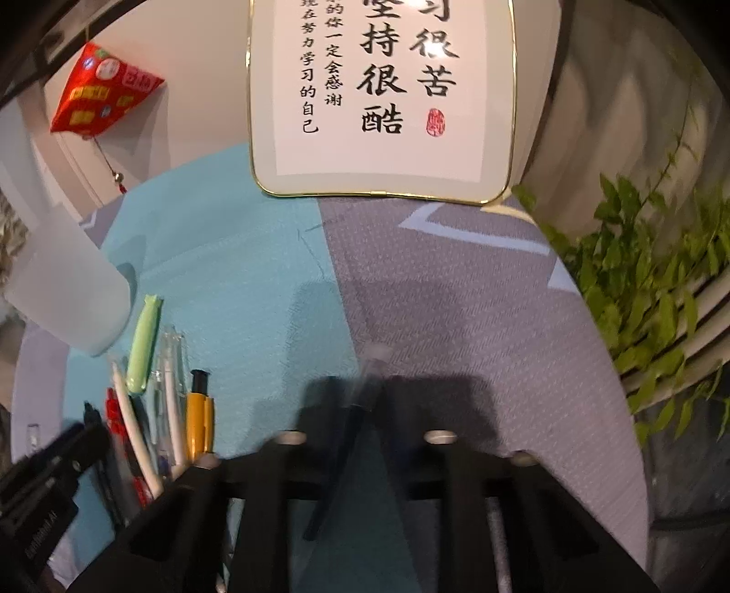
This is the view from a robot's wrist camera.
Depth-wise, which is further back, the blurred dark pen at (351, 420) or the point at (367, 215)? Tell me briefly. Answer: The point at (367, 215), I'd say.
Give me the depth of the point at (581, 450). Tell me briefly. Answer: Somewhere near 9.9 centimetres.
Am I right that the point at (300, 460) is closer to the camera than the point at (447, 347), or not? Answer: Yes.
